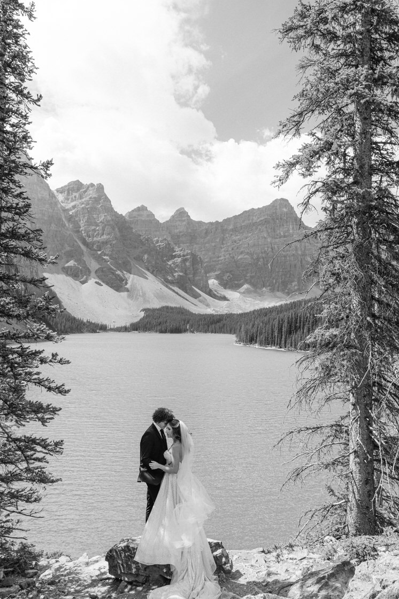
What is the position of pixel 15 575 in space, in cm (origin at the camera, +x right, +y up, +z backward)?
(-420, -628, -967)

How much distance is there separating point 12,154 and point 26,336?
4.56 meters

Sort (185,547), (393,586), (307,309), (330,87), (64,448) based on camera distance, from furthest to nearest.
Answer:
(64,448) > (307,309) > (330,87) > (185,547) > (393,586)

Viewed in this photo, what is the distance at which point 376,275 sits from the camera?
9.81 m

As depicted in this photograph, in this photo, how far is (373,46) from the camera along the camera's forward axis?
34.2 feet

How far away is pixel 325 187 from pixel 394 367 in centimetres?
441

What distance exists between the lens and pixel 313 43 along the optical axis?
11.0 metres

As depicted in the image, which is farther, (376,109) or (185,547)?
(376,109)

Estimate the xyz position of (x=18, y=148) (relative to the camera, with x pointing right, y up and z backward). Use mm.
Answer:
(-4505, 3755, -10541)

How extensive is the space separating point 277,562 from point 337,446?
15.7m

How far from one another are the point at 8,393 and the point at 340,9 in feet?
39.6

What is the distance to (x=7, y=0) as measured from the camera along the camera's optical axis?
10.9 m

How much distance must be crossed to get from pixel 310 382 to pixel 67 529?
464 inches

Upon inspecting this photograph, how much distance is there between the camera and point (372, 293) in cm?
1018

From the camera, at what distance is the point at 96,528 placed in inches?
647

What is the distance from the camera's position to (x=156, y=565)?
26.0 ft

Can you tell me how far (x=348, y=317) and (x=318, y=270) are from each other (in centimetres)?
155

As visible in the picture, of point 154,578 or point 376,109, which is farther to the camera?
point 376,109

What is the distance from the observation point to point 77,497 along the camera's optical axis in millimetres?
19157

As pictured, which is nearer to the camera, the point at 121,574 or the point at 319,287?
the point at 121,574

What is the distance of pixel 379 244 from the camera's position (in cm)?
997

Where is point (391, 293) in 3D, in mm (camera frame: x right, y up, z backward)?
(4455, 151, -9952)

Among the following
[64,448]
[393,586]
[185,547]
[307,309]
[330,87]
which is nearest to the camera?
[393,586]
